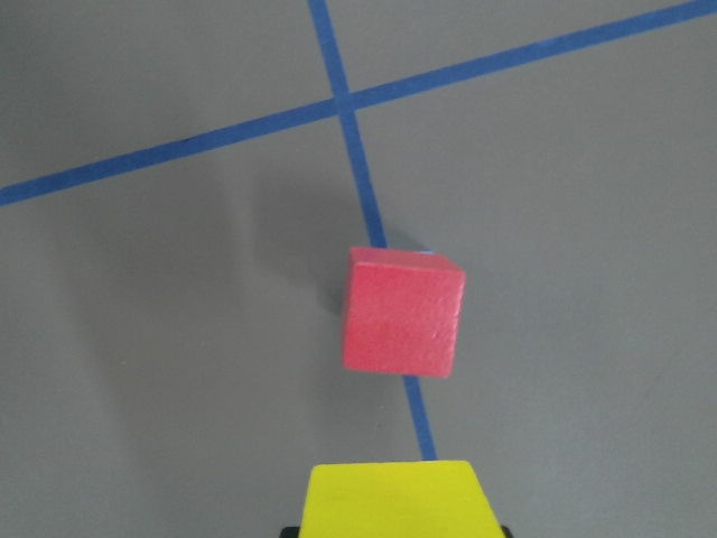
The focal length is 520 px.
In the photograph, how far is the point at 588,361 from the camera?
1.165ft

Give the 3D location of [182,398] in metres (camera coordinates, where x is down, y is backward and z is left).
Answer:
(0.083, -0.341, 0.116)

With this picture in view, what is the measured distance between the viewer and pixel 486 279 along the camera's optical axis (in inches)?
13.34

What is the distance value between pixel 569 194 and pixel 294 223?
176 millimetres

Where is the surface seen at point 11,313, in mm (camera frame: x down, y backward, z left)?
(26, -322, 215)

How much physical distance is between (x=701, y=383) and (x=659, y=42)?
0.232 metres

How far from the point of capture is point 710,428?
0.372 m

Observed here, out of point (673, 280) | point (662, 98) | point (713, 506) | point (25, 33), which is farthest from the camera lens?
point (713, 506)

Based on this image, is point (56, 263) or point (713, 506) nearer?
point (56, 263)

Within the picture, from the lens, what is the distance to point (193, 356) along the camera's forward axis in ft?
1.102

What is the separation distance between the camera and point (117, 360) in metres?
0.333

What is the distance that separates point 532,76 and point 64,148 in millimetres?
282

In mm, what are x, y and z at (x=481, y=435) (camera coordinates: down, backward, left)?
(114, -360, -85)

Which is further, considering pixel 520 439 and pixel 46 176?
pixel 520 439

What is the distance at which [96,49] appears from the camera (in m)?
0.296

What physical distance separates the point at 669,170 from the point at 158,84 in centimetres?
32.0

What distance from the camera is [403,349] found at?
0.239m

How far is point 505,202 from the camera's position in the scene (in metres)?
0.330

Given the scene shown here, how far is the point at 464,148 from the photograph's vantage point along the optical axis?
0.321 m

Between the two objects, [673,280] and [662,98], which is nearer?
[662,98]

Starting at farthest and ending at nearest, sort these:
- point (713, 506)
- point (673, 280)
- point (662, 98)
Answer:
1. point (713, 506)
2. point (673, 280)
3. point (662, 98)

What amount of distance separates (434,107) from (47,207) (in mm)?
240

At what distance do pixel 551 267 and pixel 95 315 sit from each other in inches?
11.54
